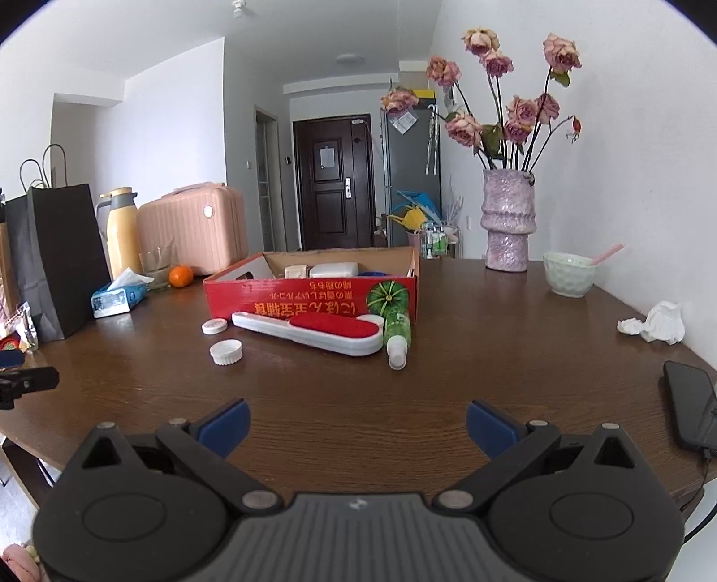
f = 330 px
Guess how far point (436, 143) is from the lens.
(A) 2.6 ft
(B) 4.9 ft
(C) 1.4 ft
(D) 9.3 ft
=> D
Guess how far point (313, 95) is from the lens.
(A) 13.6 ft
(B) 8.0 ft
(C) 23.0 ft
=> A
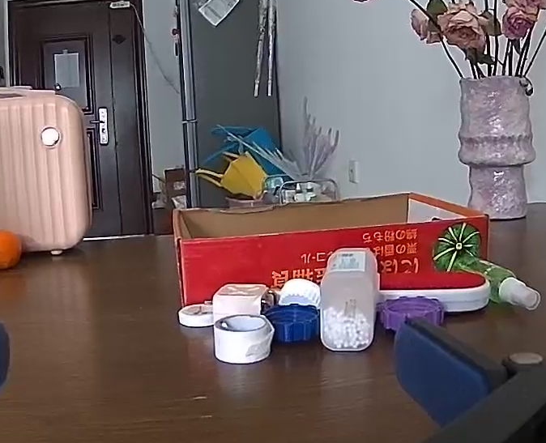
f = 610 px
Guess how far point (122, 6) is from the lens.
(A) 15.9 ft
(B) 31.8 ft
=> A
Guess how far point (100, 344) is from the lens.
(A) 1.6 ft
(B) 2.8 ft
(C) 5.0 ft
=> A
